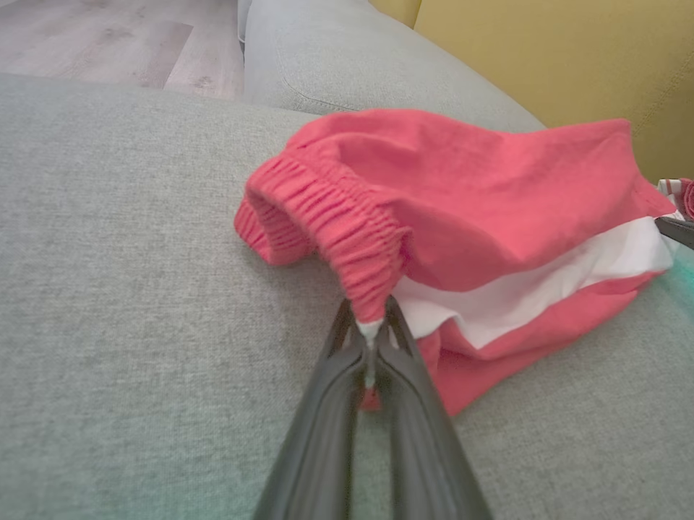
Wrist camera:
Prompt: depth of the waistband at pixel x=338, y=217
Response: 9.1 cm, roughly.

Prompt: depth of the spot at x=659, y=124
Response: 57.1 cm, roughly.

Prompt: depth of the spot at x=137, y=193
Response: 16.8 cm, roughly.

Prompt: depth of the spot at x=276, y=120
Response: 28.1 cm, roughly.

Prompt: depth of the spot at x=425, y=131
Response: 14.3 cm, roughly.

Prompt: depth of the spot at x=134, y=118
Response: 22.8 cm, roughly.

